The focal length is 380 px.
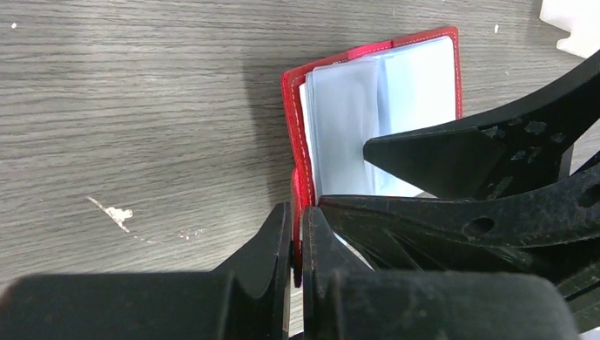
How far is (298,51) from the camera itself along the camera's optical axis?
0.195m

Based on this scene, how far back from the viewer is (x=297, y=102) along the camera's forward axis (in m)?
0.177

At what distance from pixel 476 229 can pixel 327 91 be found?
0.096 metres

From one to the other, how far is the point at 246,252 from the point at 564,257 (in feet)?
0.292

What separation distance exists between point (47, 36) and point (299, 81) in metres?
0.103

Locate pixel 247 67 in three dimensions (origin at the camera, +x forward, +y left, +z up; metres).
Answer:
(0.183, 0.026, 0.050)

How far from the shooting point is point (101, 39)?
15.0 cm

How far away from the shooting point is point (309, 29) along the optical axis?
0.196 m

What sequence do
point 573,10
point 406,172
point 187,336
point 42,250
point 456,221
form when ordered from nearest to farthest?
1. point 187,336
2. point 456,221
3. point 42,250
4. point 406,172
5. point 573,10

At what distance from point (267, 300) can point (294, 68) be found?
0.149 meters

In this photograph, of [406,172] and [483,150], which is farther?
[406,172]

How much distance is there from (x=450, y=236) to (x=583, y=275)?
37 millimetres

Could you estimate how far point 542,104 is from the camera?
0.483ft

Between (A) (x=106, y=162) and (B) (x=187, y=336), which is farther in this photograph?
(A) (x=106, y=162)

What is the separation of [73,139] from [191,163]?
5.0 cm

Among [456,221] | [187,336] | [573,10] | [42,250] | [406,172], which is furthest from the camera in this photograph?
[573,10]

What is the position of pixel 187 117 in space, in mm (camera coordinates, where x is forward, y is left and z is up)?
(174, 52, 24)

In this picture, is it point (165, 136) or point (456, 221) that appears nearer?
point (456, 221)

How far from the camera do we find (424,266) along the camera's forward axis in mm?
150

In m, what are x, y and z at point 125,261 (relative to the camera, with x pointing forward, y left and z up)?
(0.174, 0.081, -0.043)

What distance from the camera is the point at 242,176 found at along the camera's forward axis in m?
0.195

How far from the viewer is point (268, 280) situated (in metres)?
0.076

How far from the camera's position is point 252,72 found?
0.185 meters
